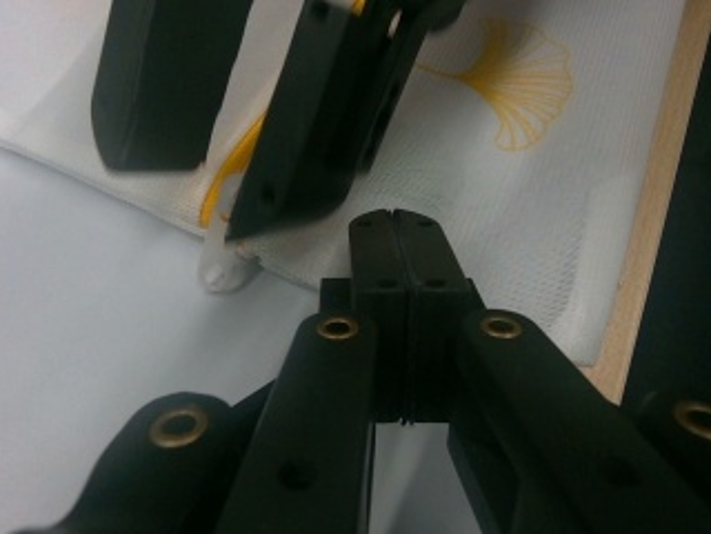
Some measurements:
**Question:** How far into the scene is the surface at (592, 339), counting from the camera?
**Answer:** 106 millimetres

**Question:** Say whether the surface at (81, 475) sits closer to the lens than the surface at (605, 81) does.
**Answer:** Yes

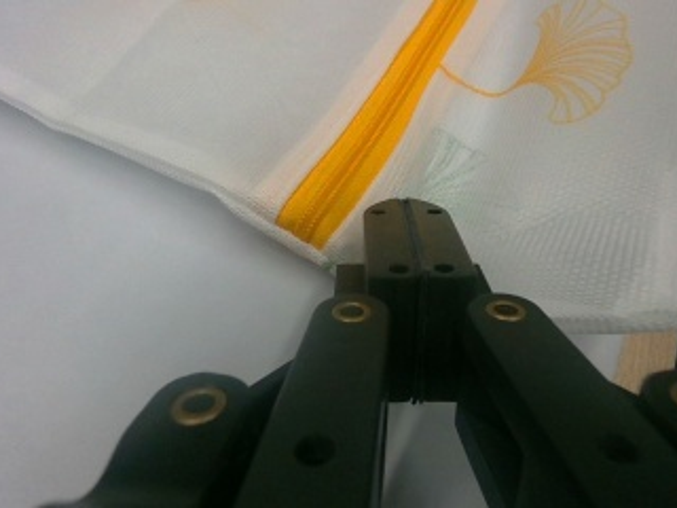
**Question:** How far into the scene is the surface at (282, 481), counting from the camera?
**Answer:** 47 millimetres

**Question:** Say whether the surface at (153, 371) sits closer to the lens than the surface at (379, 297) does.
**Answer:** No

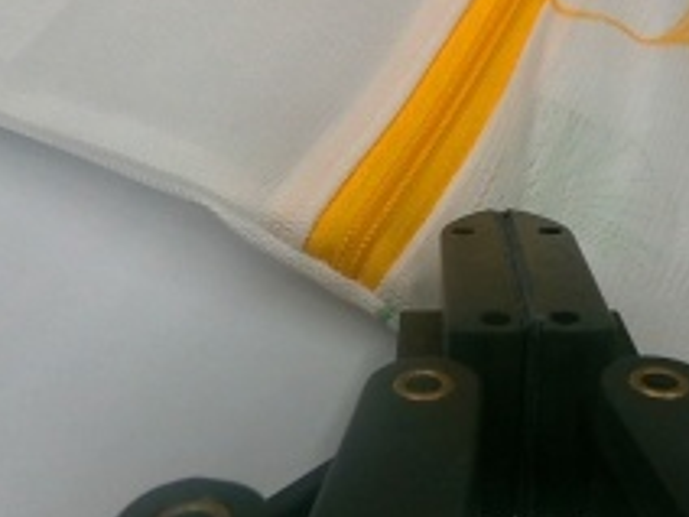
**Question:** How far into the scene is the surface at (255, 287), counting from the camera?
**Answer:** 121 millimetres

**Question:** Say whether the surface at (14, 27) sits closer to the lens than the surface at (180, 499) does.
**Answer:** No

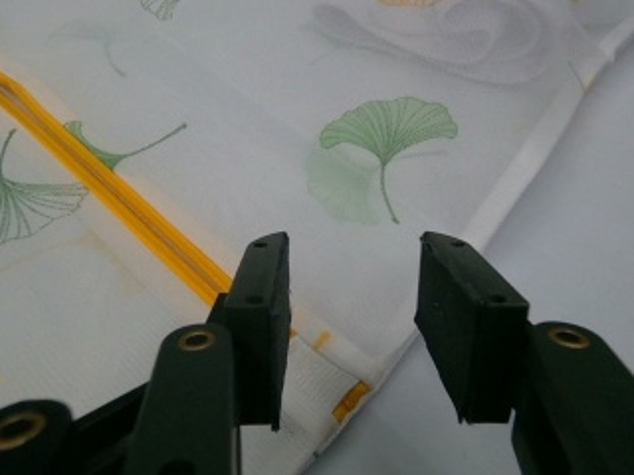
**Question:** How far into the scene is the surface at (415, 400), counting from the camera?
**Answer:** 136 millimetres

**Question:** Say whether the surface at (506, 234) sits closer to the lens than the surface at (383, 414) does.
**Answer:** No

